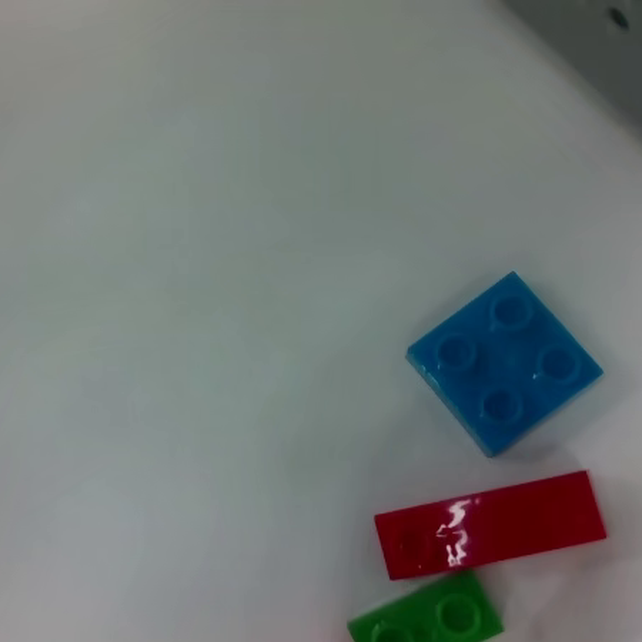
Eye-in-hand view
Considering only the image's vertical axis, the way the green block at (424, 625) lies from the red block at (491, 524) is down.
the on-screen vertical direction for getting the green block at (424, 625) to the blue block at (505, 361) is up
to get centred horizontally in the frame, the blue block at (505, 361) needs to go left.
